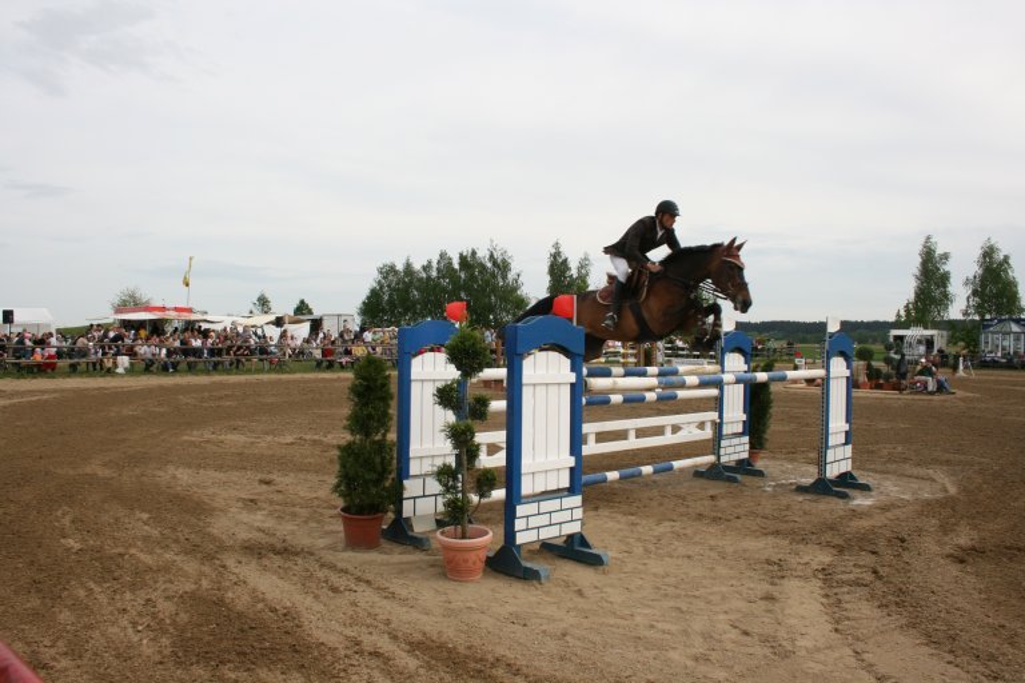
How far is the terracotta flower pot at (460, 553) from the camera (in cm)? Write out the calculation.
Edge pixels: (470, 524), (470, 581)
Real span ~ 30.6 cm
Apparent span = 581 - 524 = 57 px
Focal length ~ 700 px
Depth = focal length * real span / apparent span = 700 * 30.6 / 57 = 375.8 cm
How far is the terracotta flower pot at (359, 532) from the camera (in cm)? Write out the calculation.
Edge pixels: (339, 515), (384, 515)
Real span ~ 27.5 cm
Apparent span = 384 - 339 = 45 px
Depth = focal length * real span / apparent span = 700 * 27.5 / 45 = 427.8 cm
